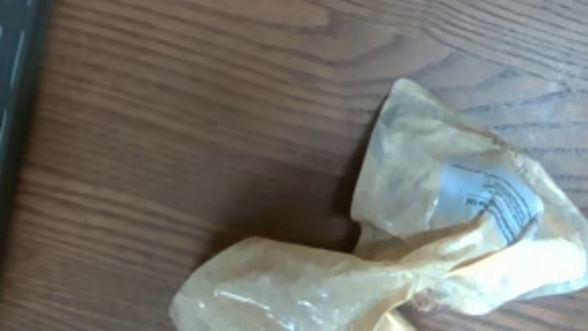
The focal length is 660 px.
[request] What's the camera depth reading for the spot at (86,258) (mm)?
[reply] approx. 372 mm
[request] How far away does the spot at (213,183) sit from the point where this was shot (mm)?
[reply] approx. 360 mm
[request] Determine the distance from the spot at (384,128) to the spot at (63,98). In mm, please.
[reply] approx. 166 mm
